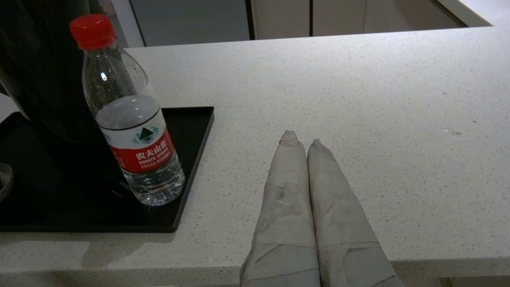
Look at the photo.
narrower than 90 millimetres, the bottle at pixel (122,102)?
=> yes
Let me know the depth of the bottle at pixel (122,102). Answer in mm.
=> around 301 millimetres
Figure out the length of the bottle at pixel (122,102). Answer in mm.
=> around 208 millimetres
how far apart the bottle at pixel (122,102) and the black kettle tray at pixel (49,204)
Answer in mm.
=> around 207 millimetres
